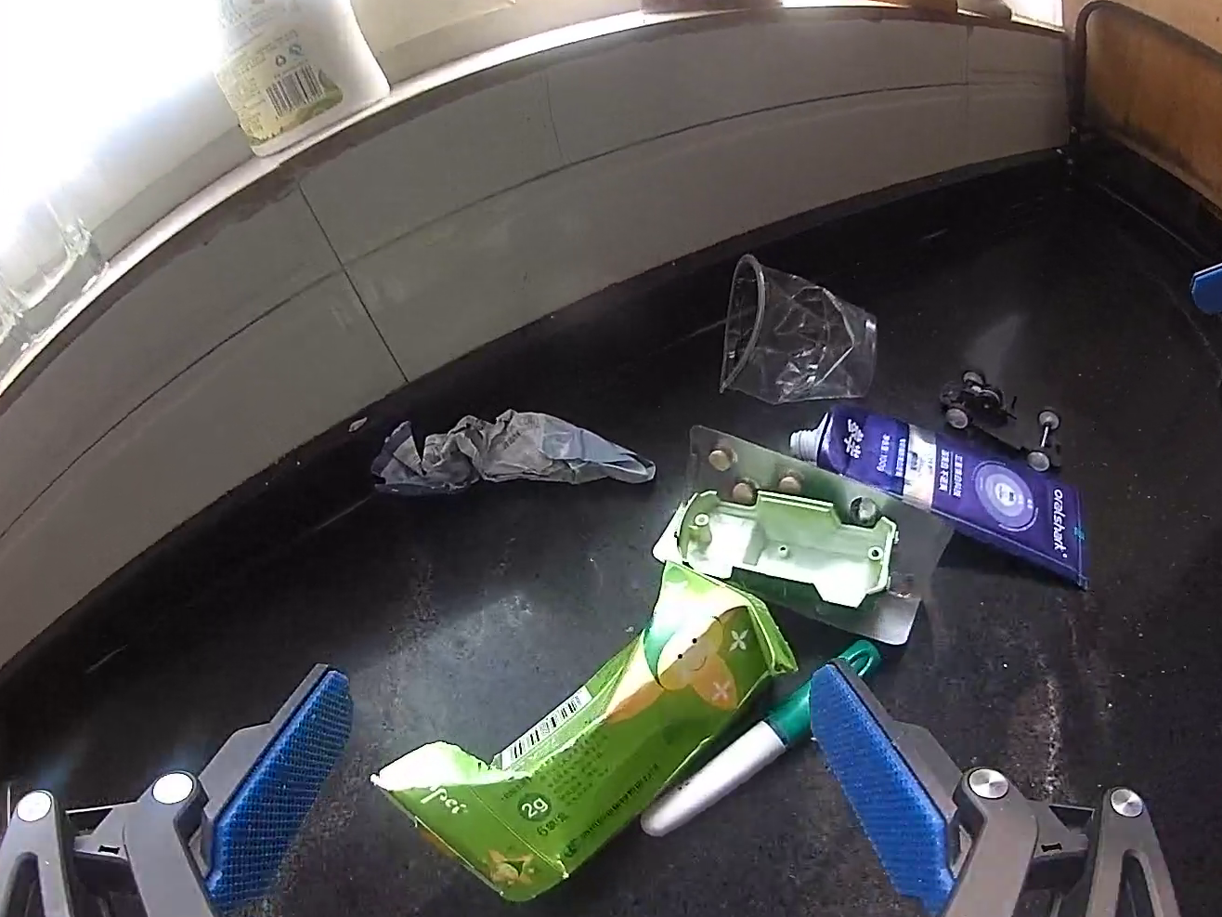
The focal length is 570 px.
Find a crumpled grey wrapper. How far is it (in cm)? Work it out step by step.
Position in the image: (509, 451)
Endpoints: (374, 459), (617, 444)
Size in pixels = √((617 − 374)² + (459 − 444)²) = 243 px
Physical size ≈ 11.7 cm
Depth = focal length × physical size ÷ size in pixels = 570 × 11.7 ÷ 243 = 27.4 cm
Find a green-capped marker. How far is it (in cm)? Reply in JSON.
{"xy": [750, 755], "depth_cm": 16.7}
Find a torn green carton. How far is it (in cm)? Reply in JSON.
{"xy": [611, 741], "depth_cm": 15.4}
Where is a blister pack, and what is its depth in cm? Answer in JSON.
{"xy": [897, 615], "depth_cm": 18.3}
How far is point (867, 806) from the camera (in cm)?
8.0
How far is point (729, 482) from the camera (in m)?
0.213
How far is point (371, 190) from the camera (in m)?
0.207
